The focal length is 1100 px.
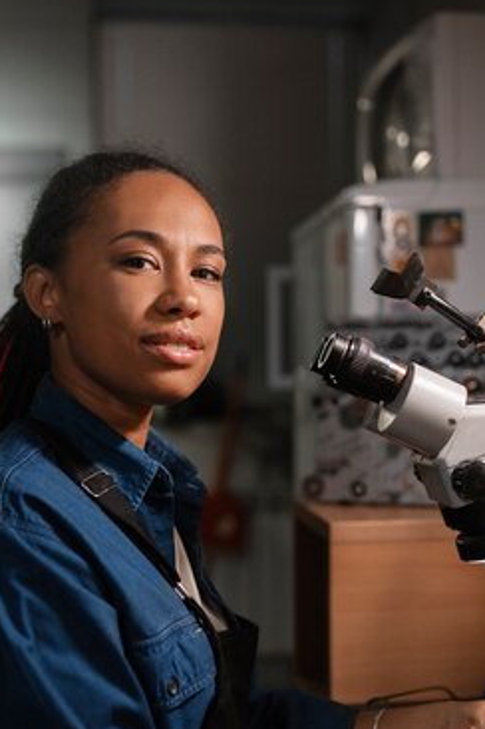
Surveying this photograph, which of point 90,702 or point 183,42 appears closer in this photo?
point 90,702

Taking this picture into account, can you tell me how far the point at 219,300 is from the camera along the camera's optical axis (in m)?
1.07

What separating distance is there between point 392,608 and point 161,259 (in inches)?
24.4

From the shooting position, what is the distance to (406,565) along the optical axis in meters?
1.41

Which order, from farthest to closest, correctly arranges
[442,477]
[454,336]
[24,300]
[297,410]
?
[297,410] → [454,336] → [24,300] → [442,477]

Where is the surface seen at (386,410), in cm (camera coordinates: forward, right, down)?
(96, 13, 4)

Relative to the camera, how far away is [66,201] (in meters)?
1.08

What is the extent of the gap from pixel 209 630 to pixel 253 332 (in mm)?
3057

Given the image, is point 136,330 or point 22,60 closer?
point 136,330

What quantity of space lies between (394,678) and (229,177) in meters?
2.95

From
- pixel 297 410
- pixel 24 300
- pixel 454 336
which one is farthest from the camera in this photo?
pixel 297 410

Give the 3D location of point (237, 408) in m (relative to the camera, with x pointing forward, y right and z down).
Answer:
(3.77, -0.02, 0.15)

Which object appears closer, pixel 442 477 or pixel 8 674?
pixel 8 674

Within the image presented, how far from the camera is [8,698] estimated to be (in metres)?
0.81

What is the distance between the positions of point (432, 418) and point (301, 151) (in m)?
3.35

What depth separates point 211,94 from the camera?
4108mm

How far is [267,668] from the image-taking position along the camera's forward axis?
11.3 feet

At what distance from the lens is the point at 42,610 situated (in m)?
0.84

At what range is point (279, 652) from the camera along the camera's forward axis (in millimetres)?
3595

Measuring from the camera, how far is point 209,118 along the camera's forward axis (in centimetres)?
411

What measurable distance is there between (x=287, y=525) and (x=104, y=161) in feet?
8.76

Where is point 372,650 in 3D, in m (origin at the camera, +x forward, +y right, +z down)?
(1.39, 0.17, 0.37)

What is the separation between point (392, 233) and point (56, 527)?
1.04m
